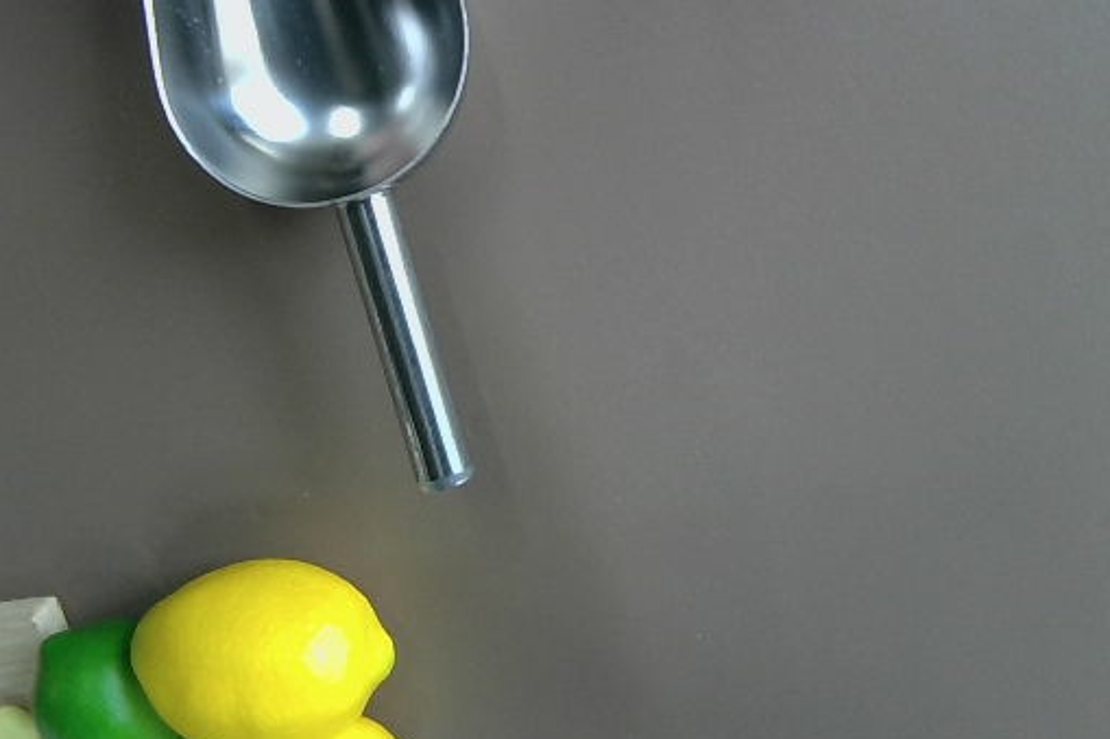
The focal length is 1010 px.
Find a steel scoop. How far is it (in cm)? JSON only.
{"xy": [306, 1], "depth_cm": 32.0}
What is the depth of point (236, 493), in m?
0.386
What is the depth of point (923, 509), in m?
0.372
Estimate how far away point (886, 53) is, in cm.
33.2
